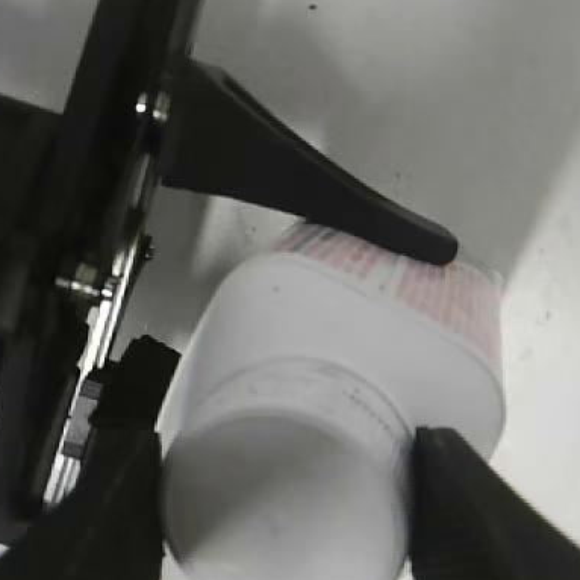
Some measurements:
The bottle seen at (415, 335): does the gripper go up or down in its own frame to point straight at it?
up
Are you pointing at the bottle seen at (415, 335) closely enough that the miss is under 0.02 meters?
nope
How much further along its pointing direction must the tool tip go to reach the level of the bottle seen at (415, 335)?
0.009 meters
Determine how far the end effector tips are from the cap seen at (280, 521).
0.019 meters
